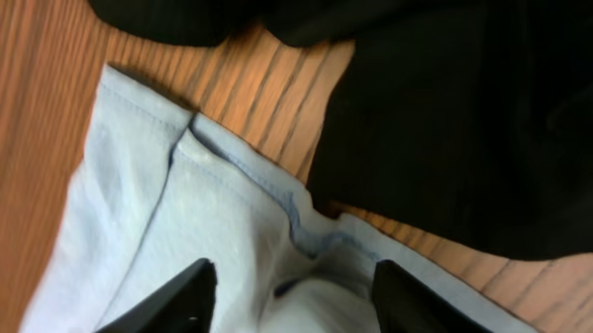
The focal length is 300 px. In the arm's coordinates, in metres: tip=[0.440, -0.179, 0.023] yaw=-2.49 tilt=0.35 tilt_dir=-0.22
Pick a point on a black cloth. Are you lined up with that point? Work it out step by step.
Black cloth: at (454, 152)
Going straight down, the gripper lands at: (309, 241)
Offset right in the picture ≈ 0.051 m
Offset up in the picture ≈ 0.038 m
Picture right, in the arm's axes = (cos(yaw), sin(yaw)) = (cos(-2.49), sin(-2.49)) = (-0.795, -0.606)
Picture up, in the arm's axes = (-sin(yaw), cos(yaw)) = (0.606, -0.795)
Move = offset right × picture right + offset up × picture up = 0.051 × (-0.795, -0.606) + 0.038 × (0.606, -0.795) = (-0.018, -0.061) m
Target = tip + move = (0.440, -0.179) + (-0.018, -0.061) = (0.422, -0.240) m
Length of the move = √((-0.018)² + (-0.061)²) = 0.064 m
Lined up (within 0.02 m)? 0.064 ≥ 0.02, so no
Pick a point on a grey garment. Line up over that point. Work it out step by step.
Grey garment: at (180, 199)
Going straight down, the gripper lands at: (309, 241)
Offset right in the picture ≈ -0.059 m
Offset up in the picture ≈ 0.013 m
Picture right, in the arm's axes = (cos(yaw), sin(yaw)) = (cos(-2.49), sin(-2.49)) = (-0.795, -0.606)
Picture up, in the arm's axes = (-sin(yaw), cos(yaw)) = (0.606, -0.795)
Move = offset right × picture right + offset up × picture up = -0.059 × (-0.795, -0.606) + 0.013 × (0.606, -0.795) = (0.055, 0.025) m
Target = tip + move = (0.440, -0.179) + (0.055, 0.025) = (0.495, -0.154) m
Length of the move = √(0.055² + 0.025²) = 0.060 m
Lined up before the move (within 0.02 m)? 0.060 ≥ 0.02, so no
